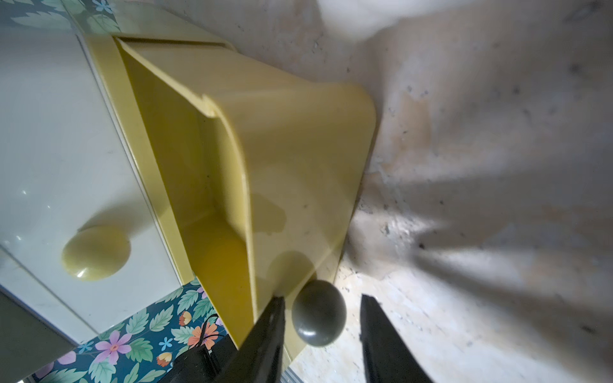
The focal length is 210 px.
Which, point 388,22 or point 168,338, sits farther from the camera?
point 168,338

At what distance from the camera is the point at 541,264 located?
0.217ft

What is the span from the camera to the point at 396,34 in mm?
72

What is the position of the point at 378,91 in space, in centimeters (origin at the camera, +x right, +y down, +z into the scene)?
(2.4, -3.5, 8.4)

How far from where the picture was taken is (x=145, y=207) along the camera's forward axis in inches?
5.70

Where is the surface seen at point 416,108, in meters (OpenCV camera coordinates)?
(0.036, -0.026, 0.077)

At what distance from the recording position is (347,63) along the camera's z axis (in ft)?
0.29

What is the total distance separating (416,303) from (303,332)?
0.06 metres

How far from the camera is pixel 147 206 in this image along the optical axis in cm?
14.6

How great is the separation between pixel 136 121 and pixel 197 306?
767 mm

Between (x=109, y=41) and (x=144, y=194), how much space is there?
0.263 feet

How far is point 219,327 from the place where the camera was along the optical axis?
736 millimetres

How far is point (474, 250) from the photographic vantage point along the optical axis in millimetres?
79

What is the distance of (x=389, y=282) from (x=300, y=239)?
62 mm

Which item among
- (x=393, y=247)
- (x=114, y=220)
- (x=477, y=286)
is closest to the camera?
(x=477, y=286)

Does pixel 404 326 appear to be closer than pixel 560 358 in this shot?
No

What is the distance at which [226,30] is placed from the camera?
15.0cm

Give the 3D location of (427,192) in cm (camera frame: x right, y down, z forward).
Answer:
(4.4, 0.2, 8.5)

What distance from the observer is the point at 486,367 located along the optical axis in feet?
0.30

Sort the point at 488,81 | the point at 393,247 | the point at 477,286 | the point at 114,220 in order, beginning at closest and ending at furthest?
the point at 488,81, the point at 477,286, the point at 393,247, the point at 114,220

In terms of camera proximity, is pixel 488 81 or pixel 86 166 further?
pixel 86 166

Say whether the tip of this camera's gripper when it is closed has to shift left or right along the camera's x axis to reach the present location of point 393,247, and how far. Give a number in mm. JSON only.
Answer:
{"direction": "right", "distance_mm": 38}

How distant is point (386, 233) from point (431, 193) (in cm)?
3.1

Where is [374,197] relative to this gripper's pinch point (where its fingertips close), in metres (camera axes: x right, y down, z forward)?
(0.028, -0.046, 0.009)

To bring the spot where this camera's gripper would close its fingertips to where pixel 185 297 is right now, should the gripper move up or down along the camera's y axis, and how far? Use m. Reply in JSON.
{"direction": "down", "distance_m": 0.279}

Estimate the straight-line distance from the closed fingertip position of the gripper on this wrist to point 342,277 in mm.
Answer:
53
